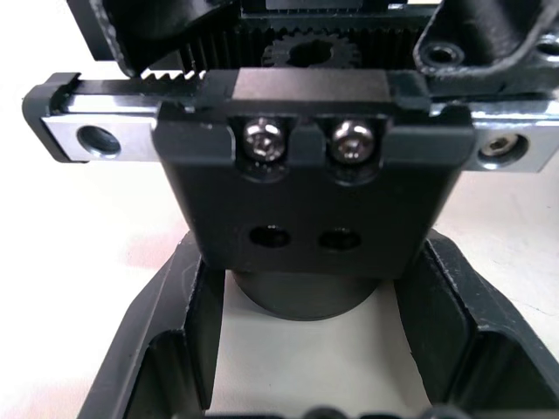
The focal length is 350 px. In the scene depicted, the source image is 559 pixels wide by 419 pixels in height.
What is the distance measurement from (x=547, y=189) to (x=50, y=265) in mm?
159

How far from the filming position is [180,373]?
0.062 metres

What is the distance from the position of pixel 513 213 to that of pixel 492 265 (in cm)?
2.1

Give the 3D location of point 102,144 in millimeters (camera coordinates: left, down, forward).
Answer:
(31, -11, 61)

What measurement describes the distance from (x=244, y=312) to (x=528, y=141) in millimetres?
73

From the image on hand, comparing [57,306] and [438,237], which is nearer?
[438,237]

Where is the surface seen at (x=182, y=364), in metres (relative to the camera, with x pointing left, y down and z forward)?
(0.017, 0.028, 0.061)

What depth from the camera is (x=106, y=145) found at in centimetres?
6.1

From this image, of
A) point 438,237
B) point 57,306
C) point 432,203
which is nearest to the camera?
point 432,203

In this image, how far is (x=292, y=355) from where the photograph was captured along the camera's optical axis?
0.282 feet

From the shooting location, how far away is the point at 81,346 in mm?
88

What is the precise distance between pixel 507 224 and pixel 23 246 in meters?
0.152

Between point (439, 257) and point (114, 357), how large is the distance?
0.062 meters

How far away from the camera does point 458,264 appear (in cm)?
6.7

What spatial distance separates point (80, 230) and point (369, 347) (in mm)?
94

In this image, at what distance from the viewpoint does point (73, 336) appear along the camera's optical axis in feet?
0.295

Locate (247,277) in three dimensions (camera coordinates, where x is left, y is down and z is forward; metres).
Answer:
(0.007, 0.015, 0.077)

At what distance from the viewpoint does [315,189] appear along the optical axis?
0.051m

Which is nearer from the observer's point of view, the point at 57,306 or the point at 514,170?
the point at 514,170

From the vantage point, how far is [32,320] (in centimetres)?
9.3

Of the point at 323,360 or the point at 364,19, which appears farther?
the point at 323,360

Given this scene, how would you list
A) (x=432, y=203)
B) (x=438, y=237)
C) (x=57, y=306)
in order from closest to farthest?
(x=432, y=203), (x=438, y=237), (x=57, y=306)

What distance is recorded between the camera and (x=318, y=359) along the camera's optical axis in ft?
0.279
